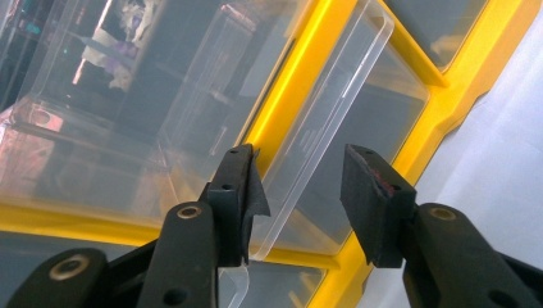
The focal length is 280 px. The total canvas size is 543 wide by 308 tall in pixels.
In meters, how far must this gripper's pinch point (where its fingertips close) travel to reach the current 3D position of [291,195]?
0.01

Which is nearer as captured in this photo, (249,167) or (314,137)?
(249,167)

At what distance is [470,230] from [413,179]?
104 millimetres

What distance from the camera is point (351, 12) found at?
4.08 inches

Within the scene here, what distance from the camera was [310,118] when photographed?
0.11 metres

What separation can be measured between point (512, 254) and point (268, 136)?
129 millimetres

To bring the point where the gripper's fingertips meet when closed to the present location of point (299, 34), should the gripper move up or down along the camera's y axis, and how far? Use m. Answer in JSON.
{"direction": "up", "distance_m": 0.052}

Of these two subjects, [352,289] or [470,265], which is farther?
[352,289]

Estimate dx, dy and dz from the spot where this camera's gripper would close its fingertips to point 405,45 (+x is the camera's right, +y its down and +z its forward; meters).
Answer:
(0.052, -0.058, 0.014)

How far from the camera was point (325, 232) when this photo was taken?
157 mm

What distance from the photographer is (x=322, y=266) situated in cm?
15.8

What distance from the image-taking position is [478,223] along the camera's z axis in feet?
0.47

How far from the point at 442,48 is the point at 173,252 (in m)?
0.16

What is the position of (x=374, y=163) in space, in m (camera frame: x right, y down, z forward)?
(0.032, 0.003, 0.087)

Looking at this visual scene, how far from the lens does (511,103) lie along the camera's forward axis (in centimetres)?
14.8

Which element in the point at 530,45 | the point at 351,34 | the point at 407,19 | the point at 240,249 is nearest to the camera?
the point at 240,249

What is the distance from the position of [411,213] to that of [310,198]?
0.07 meters

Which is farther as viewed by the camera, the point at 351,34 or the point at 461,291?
the point at 351,34

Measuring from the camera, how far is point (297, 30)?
0.10 meters

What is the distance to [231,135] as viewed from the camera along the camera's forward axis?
95 millimetres

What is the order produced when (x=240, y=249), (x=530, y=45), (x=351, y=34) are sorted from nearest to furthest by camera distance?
(x=240, y=249), (x=351, y=34), (x=530, y=45)

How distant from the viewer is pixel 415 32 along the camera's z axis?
0.13 metres

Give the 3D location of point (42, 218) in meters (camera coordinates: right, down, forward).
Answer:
(-0.072, 0.020, 0.087)

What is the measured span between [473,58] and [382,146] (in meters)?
0.07

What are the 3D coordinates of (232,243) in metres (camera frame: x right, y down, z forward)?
(-0.010, 0.023, 0.073)

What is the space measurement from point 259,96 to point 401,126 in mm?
90

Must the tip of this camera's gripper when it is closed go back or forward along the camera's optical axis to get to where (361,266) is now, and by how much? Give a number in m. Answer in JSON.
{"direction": "forward", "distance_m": 0.048}
